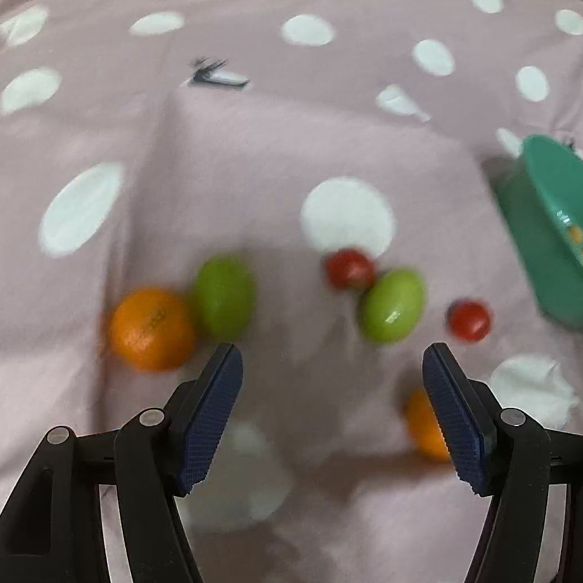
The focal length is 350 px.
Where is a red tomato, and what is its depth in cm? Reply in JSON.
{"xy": [350, 268], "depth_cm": 21.3}
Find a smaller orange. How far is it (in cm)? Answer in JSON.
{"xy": [422, 422], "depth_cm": 16.1}
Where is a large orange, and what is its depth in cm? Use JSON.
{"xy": [151, 328], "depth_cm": 13.9}
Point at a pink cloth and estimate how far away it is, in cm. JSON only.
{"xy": [236, 143], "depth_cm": 24.7}
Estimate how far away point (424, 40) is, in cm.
46.0
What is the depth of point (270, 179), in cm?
24.9
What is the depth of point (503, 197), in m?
0.29
